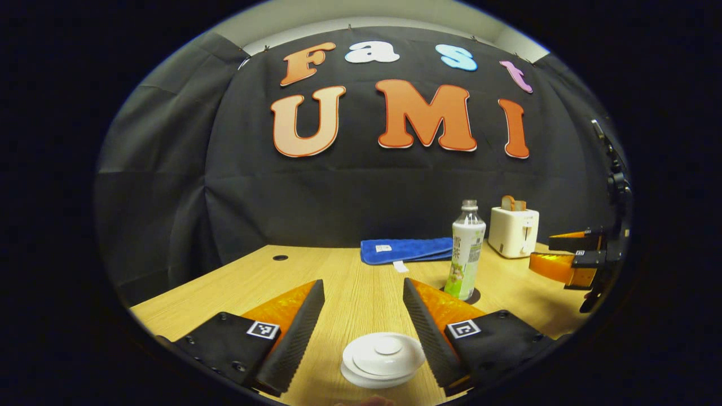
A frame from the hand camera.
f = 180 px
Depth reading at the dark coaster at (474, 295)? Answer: 284 mm
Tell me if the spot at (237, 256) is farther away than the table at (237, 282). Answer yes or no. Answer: yes
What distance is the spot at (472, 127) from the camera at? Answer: 516 mm
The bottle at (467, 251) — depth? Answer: 260 mm
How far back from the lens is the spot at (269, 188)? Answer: 655 mm
